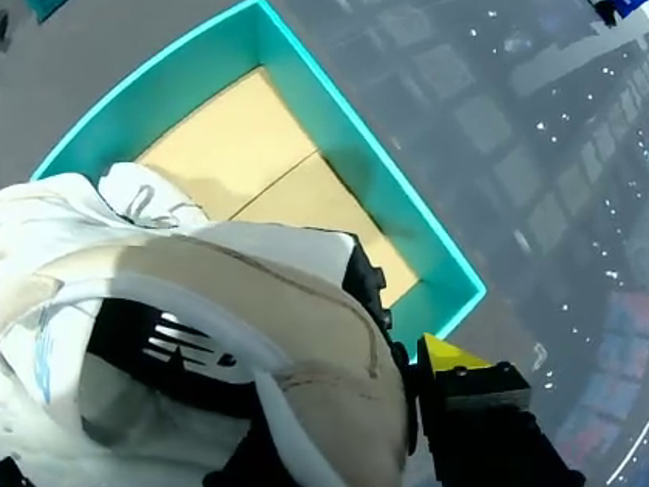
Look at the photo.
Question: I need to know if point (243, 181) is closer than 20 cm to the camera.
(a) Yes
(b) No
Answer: (b)

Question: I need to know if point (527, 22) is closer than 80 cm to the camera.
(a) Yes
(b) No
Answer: (a)

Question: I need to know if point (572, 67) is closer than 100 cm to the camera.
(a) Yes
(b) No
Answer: (a)

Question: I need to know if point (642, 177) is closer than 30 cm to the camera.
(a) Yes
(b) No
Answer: (b)

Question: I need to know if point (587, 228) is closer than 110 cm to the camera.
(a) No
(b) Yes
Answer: (b)

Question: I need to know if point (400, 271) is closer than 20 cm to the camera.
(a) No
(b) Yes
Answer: (a)

